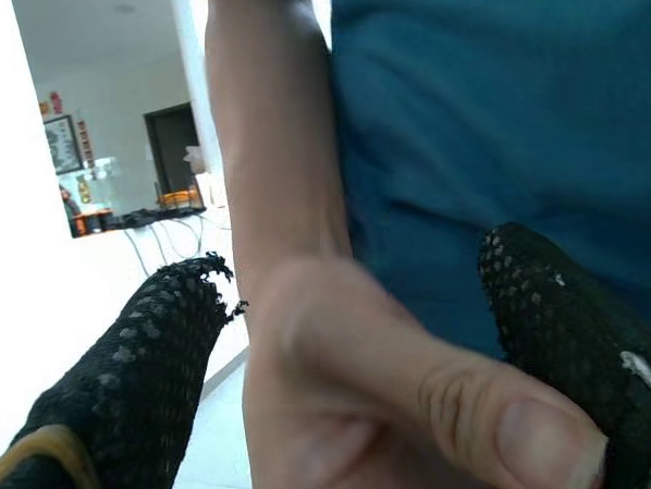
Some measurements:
Say how much deeper the spot at [520, 237] sits than the spot at [466, 448]. In m, please. -> Roughly 0.023 metres
Between the spot at [250, 163] and the spot at [143, 417], which is further from where the shot was taken? -> The spot at [250, 163]
Looking at this photo, what's the depth of the spot at [500, 444] (m)? -> Roughly 0.062 metres
which is deeper the spot at [548, 377] or the spot at [355, 357] -> The spot at [355, 357]
Length of the straight line joining the spot at [548, 377] and the spot at [500, 444] (m)? -> Roughly 0.016 metres
distance from the spot at [466, 448] to the spot at [143, 417] (m)? -> Roughly 0.049 metres
